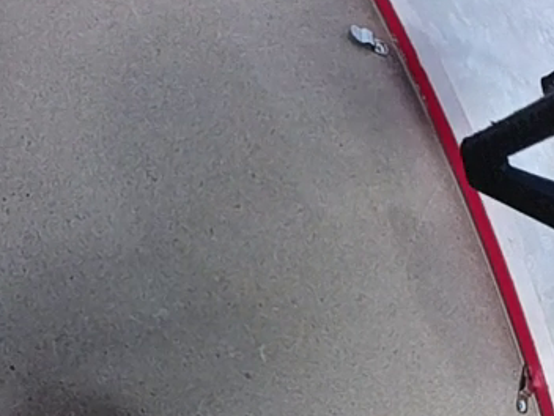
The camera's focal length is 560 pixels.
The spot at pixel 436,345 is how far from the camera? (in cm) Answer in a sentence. From where the picture was taken, the spot at pixel 436,345 is about 19.5 cm away.
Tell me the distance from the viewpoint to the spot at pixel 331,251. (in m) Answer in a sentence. Relative to the camera, the spot at pixel 331,251 sits at a depth of 0.183 m.
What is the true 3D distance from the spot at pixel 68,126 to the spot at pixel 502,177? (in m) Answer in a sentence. Going straight from the spot at pixel 68,126 to the spot at pixel 502,177 covers 0.126 m.
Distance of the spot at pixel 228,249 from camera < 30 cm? yep
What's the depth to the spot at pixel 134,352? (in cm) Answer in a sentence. From where the picture was taken, the spot at pixel 134,352 is about 13.8 cm away.
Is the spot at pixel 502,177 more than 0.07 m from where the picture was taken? yep
